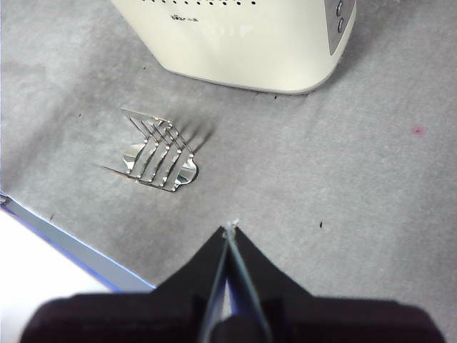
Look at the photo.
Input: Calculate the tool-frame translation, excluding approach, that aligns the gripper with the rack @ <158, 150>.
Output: left 9.7 centimeters, down 5.4 centimeters
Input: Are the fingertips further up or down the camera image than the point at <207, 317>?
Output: up
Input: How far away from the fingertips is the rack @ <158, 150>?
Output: 30.4 centimeters
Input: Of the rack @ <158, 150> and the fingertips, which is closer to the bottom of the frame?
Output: the fingertips
